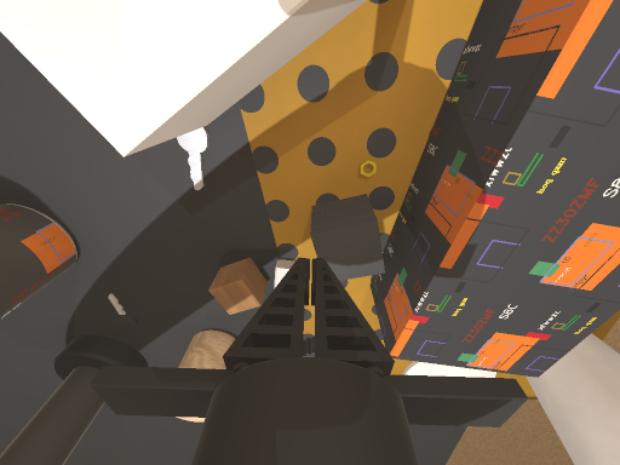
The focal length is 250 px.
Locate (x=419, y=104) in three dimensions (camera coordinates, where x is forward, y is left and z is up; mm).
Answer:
(144, -64, 75)

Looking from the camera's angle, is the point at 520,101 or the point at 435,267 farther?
the point at 435,267

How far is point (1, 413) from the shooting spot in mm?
388

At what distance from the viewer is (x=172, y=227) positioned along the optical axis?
0.645 feet

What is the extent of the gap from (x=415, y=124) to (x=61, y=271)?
0.289 m

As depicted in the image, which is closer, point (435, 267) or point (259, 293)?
point (435, 267)

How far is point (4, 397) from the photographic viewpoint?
36.0cm

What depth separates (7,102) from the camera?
0.502ft

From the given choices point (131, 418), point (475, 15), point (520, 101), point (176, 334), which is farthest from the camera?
point (131, 418)

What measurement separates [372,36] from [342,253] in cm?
11.8

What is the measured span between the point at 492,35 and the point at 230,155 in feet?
0.491

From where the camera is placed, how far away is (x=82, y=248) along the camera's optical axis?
0.211 m

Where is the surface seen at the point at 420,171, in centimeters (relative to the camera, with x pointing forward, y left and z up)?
(15.5, -7.0, 3.9)

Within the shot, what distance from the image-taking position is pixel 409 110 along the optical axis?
0.146 m

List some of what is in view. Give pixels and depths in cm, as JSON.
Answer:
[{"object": "nut", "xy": [369, 172], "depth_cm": 16.2}, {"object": "cup", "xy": [584, 401], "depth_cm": 17.7}, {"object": "cube", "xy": [348, 237], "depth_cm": 14.6}, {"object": "key", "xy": [195, 150], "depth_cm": 16.1}, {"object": "box", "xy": [514, 196], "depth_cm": 10.0}]

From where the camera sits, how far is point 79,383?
25.2 cm

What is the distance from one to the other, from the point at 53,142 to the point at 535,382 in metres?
0.415

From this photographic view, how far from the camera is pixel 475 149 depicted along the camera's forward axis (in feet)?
0.353
